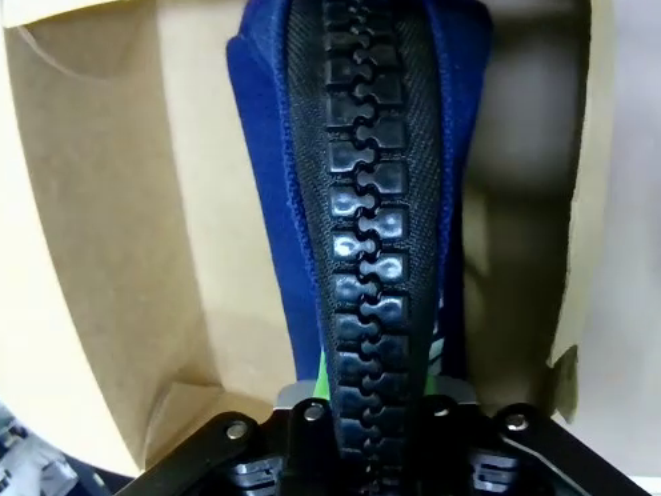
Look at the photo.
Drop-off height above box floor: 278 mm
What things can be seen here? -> Blue zippered pouch, cardboard box, black gripper
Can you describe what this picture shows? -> A robot gripper is at a blue fabric item with a chunky black zipper, above an open cardboard box.
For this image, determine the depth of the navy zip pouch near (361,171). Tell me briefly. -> 7.5 cm from the camera.
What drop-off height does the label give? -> The label gives a drop-off height of 278 mm.
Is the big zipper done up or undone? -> Done up
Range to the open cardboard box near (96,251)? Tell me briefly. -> Roughly 19.5 cm.
